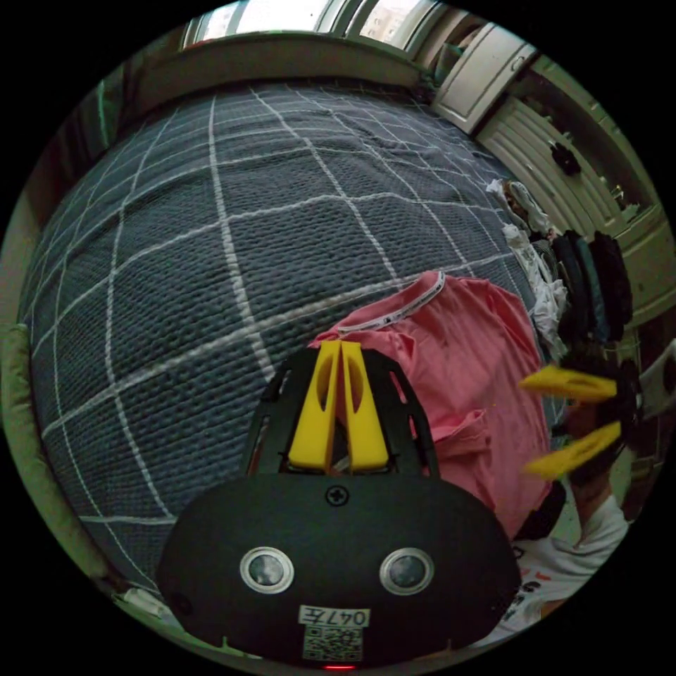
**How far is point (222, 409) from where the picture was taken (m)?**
0.154 m

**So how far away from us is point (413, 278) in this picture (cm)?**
24.6 cm

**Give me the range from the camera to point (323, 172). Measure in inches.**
10.0 in

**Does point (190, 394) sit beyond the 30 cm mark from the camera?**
no

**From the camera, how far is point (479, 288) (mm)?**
262 mm

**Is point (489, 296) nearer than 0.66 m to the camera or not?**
yes

